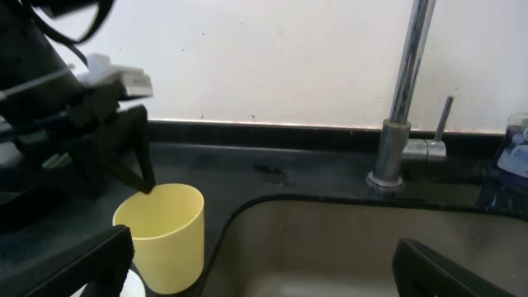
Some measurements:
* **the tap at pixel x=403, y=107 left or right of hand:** Right.
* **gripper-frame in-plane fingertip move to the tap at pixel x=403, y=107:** 0.183 meters to the right, then 0.043 meters down.
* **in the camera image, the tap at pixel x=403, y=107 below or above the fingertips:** Above.
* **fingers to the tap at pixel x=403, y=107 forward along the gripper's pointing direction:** 0.280 meters.
